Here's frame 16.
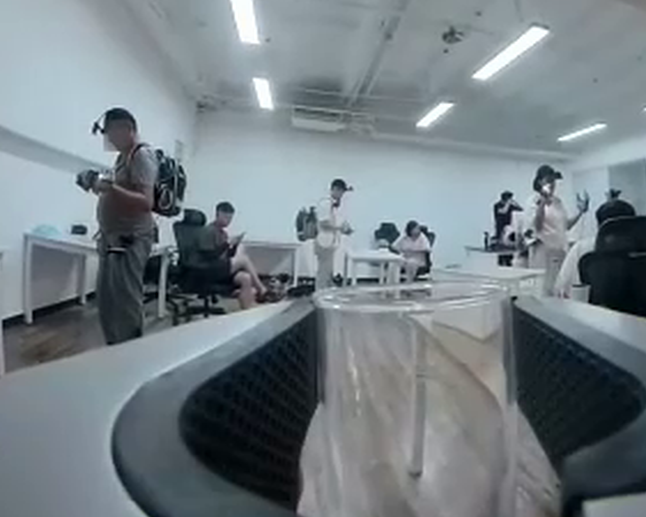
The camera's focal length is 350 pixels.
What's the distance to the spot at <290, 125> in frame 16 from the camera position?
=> 6.01 m.
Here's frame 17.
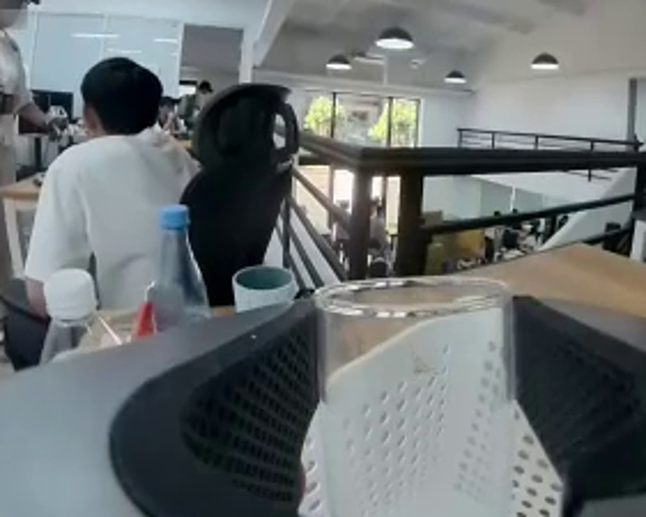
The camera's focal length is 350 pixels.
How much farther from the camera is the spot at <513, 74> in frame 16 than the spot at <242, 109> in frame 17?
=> 3.76 m.
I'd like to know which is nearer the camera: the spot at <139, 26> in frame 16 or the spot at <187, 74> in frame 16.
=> The spot at <139, 26> in frame 16.
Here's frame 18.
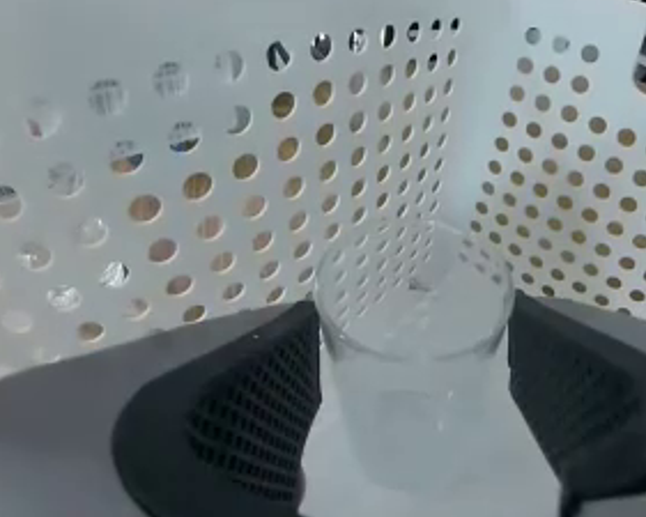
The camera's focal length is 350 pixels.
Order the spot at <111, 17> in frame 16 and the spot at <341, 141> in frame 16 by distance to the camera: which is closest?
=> The spot at <111, 17> in frame 16.
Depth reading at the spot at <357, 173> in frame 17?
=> 0.88 m.
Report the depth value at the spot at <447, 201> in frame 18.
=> 0.21 m.
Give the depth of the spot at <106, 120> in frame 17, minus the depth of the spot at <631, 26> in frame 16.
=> -1.73 m.
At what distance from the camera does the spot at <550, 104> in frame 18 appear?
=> 0.14 m.
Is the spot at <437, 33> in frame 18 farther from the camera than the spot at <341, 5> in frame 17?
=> No.
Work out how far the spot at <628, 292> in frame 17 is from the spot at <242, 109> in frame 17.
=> 0.89 m.
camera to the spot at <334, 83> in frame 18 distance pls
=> 0.11 m.
